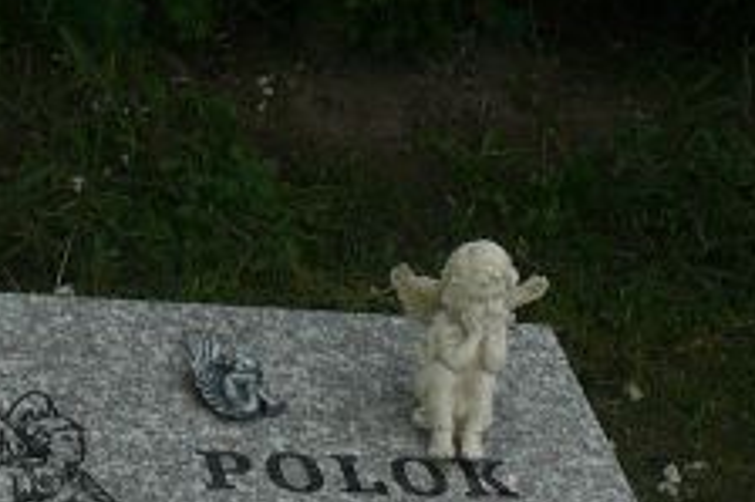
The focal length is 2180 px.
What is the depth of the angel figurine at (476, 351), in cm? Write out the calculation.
Edge pixels: (468, 241), (468, 463)
Actual size ≈ 17.4 cm
Apparent size = 463 − 241 = 222 px
Depth = focal length × actual size / apparent size = 2180 × 17.4 / 222 = 170.9 cm
